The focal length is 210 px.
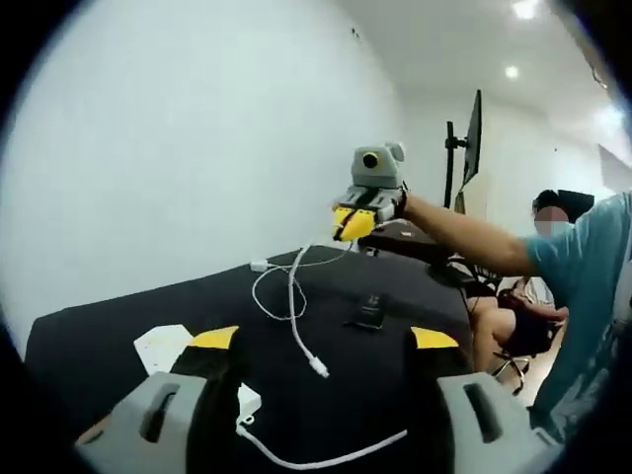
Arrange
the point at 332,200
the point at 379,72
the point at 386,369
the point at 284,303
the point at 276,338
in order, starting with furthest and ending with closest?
the point at 379,72 > the point at 332,200 > the point at 284,303 > the point at 276,338 > the point at 386,369

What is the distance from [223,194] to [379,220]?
487 millimetres

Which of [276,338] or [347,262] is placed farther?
[347,262]

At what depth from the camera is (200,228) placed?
526 millimetres

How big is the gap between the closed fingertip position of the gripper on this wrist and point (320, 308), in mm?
347

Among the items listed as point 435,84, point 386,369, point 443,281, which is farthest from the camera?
point 435,84

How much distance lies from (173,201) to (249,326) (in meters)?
0.366

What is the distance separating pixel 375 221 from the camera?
26.1 cm

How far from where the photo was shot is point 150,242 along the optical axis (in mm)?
398

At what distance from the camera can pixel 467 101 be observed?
63.18 inches

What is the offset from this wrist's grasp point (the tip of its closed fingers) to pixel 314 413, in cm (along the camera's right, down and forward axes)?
(-0.4, 16.4, 6.3)

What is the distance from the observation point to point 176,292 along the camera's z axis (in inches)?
16.61

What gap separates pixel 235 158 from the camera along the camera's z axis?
1.882 ft

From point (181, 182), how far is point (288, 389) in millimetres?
522

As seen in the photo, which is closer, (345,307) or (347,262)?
(345,307)

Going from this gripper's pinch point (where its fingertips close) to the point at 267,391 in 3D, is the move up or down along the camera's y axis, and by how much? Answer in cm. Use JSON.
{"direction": "down", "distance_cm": 15.3}

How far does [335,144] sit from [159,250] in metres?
0.939

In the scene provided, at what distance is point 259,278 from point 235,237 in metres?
0.165

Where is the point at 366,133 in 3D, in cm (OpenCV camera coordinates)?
(33.5, -73.5, 133.4)

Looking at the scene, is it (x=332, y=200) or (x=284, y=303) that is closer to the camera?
(x=284, y=303)

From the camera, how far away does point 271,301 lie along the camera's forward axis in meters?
0.463

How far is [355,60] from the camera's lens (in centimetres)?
105.6

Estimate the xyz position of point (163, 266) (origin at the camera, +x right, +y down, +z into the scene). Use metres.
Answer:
(-0.414, 0.077, 0.436)

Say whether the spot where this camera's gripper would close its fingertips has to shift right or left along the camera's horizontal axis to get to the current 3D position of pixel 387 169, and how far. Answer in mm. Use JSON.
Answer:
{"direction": "right", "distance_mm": 107}

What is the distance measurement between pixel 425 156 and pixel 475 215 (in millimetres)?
935

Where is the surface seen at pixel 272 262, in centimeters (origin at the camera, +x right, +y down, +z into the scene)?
(-17.2, 9.1, 73.8)

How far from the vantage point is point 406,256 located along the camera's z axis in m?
1.360
